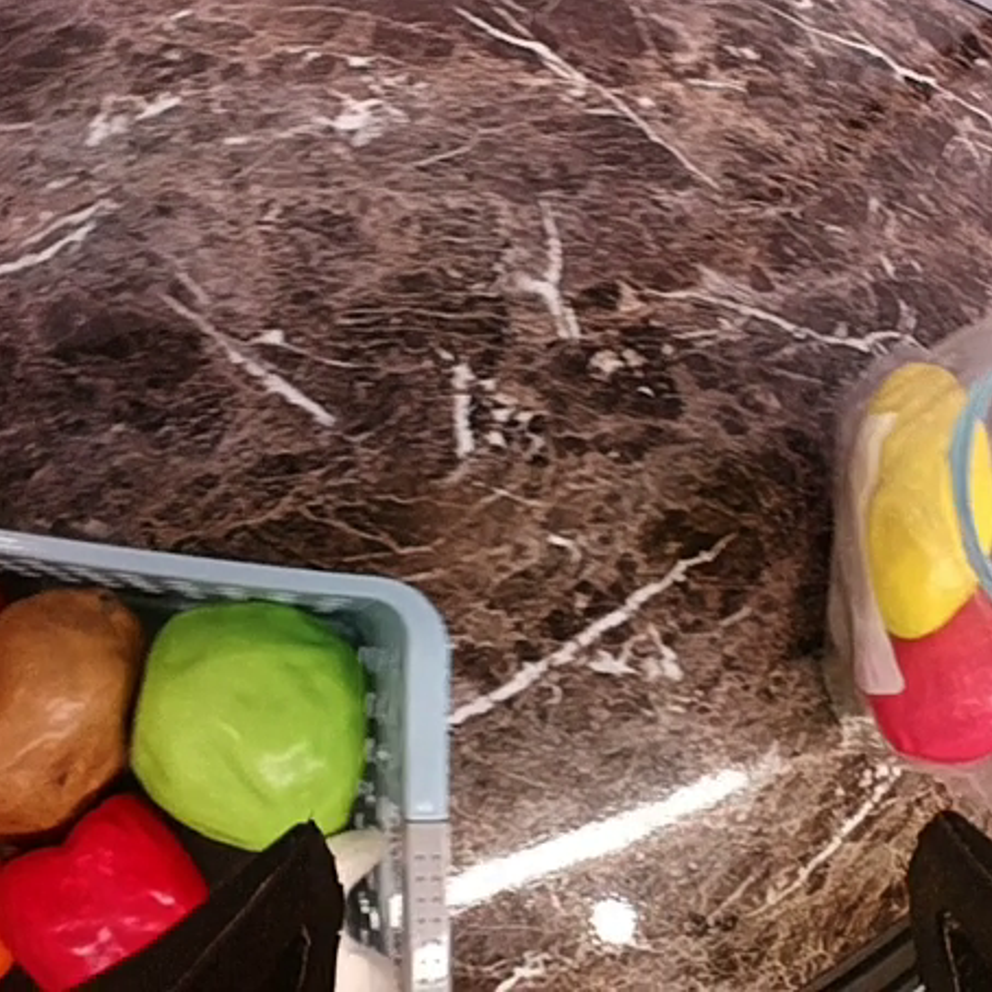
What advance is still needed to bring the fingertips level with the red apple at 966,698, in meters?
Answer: About 0.134 meters
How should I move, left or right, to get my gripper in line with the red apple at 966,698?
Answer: Right
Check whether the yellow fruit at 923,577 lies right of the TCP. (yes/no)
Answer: Yes
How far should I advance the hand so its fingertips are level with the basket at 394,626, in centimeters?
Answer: About 9.8 centimeters
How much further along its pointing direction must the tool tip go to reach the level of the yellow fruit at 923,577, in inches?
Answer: About 6.0 inches
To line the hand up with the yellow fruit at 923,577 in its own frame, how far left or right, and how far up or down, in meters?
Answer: Right 0.109 meters, down 0.050 meters
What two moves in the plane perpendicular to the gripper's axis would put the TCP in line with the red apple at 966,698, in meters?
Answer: Right 0.131 meters, down 0.094 meters
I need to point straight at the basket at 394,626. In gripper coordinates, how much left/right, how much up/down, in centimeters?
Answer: Left 6.1 centimeters, down 3.0 centimeters
